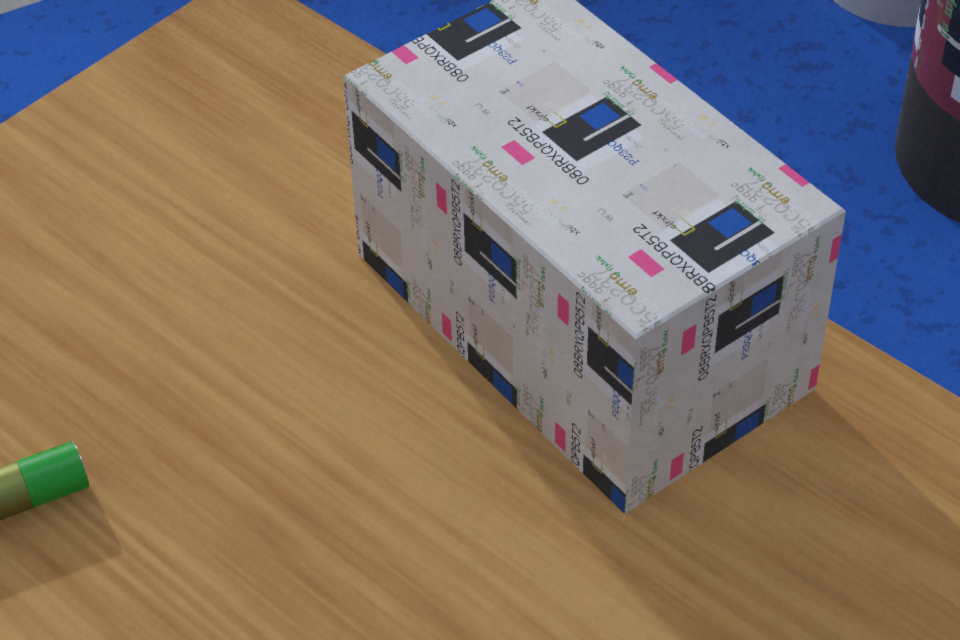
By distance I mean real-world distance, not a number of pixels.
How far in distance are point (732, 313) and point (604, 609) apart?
0.289 ft

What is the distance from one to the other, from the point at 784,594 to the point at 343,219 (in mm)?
195

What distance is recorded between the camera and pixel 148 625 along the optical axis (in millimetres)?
544

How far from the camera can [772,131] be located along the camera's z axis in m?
0.673

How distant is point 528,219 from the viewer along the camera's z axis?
1.767ft

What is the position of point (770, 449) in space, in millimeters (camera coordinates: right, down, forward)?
(84, 38, 581)

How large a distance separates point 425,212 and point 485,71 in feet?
0.146

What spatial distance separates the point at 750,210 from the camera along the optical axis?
540 mm

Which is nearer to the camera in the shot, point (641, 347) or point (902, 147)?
point (641, 347)

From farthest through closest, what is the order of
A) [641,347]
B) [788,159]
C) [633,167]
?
[788,159] > [633,167] > [641,347]

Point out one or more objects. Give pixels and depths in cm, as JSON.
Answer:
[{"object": "box", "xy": [591, 238], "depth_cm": 53.3}]

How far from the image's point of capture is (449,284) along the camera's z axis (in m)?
0.589

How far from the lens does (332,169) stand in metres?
0.663

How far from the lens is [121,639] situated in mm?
541

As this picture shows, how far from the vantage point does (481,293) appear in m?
0.574

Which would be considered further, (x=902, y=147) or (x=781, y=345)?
(x=902, y=147)

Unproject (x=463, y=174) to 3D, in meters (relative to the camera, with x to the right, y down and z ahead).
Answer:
(-0.005, -0.040, 0.551)

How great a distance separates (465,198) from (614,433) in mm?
77
